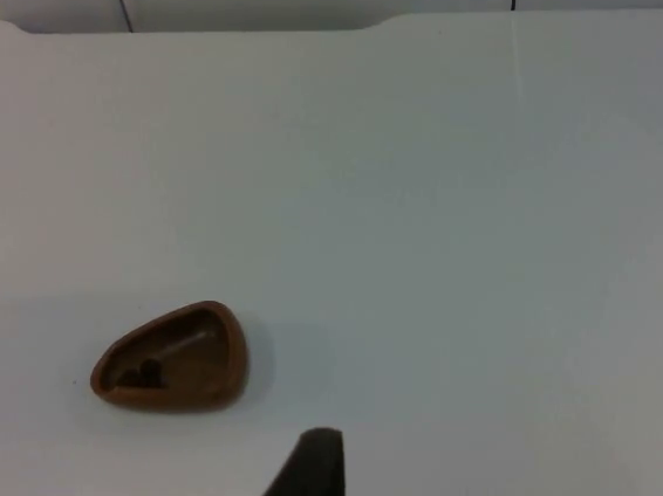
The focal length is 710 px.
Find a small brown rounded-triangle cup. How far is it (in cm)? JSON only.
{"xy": [183, 362], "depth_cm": 45.8}
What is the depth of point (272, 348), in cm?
46.9
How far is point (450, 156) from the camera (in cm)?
58.5
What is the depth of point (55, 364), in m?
0.470
